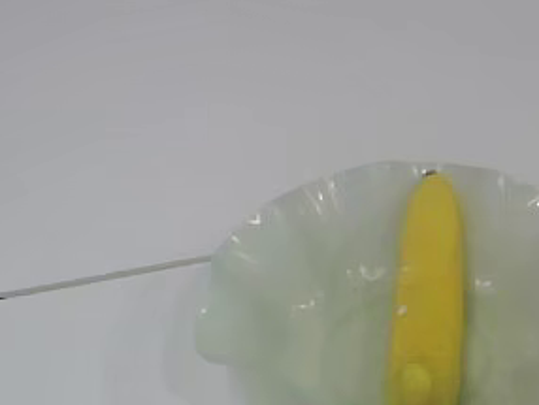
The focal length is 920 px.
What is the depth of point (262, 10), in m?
0.820
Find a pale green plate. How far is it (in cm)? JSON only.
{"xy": [298, 300], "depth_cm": 54.3}
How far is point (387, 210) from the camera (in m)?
0.549
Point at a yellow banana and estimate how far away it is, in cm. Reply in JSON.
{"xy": [428, 300], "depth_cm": 48.8}
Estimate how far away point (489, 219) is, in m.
0.530
